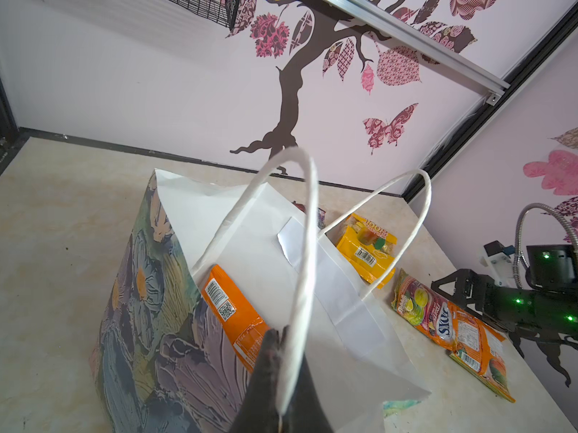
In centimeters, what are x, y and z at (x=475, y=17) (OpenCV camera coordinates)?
(45.4, -45.5, 59.0)

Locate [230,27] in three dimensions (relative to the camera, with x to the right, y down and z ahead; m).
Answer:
(-0.082, -0.244, 0.319)

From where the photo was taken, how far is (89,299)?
0.337 m

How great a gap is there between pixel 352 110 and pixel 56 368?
2.507 ft

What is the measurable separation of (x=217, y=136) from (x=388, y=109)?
0.505 metres

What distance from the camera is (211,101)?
0.553m

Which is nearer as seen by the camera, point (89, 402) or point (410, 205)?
point (89, 402)

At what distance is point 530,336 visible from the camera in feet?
1.453

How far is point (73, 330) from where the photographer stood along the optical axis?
309mm

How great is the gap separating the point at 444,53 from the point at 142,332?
805mm

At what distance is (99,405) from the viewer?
0.916 ft

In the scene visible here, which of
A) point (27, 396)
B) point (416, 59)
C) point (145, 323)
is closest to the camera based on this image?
point (145, 323)

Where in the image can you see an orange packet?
(231, 311)

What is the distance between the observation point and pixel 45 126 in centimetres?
48.4

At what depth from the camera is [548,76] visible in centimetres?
67.6

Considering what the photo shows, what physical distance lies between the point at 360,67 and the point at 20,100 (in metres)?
0.746

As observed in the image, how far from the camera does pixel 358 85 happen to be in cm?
64.3

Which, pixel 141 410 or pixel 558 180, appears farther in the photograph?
pixel 558 180
